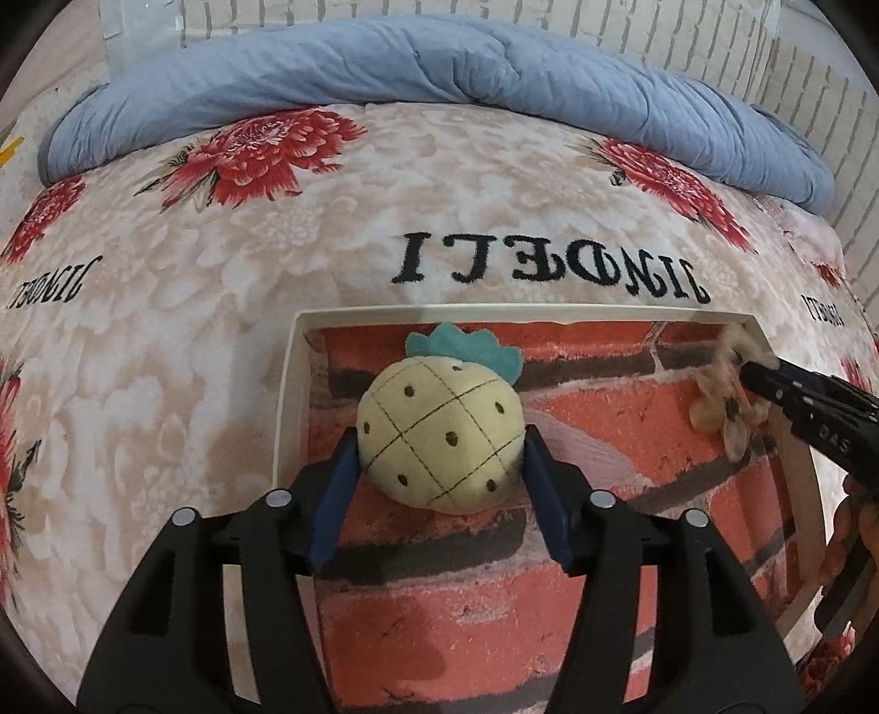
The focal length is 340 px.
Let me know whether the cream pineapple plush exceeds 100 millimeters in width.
no

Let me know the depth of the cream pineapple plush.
around 99 millimeters

